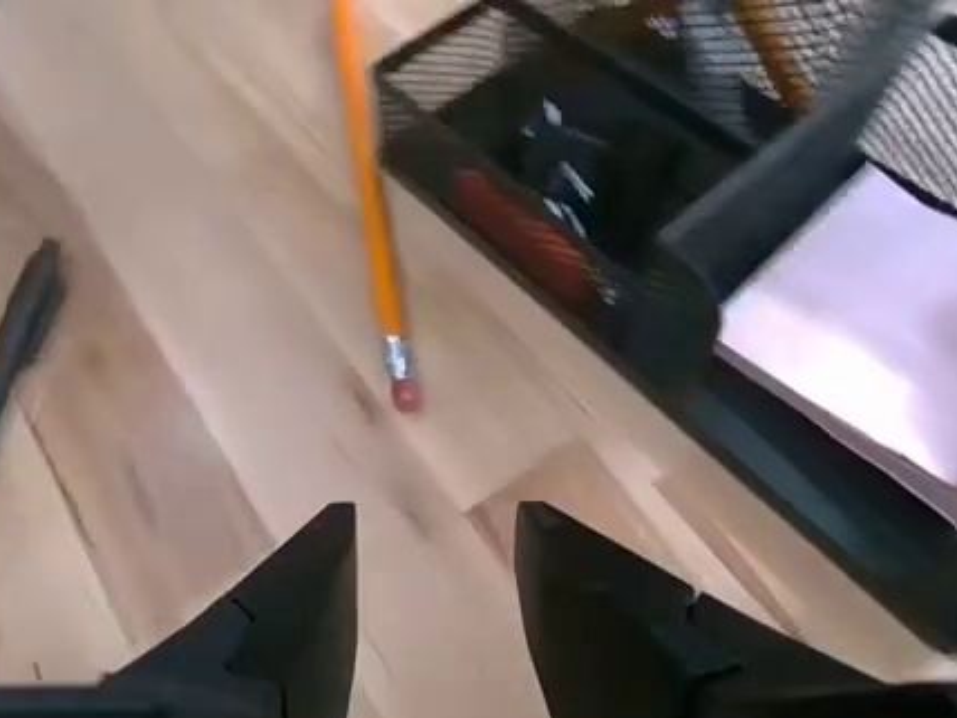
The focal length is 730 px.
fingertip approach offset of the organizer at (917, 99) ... 11 cm
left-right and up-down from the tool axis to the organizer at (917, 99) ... Right by 13 cm / up by 6 cm
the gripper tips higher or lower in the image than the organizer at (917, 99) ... Lower
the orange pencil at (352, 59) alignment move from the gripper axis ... Left by 2 cm / up by 8 cm
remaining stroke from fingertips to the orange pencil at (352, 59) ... 19 cm
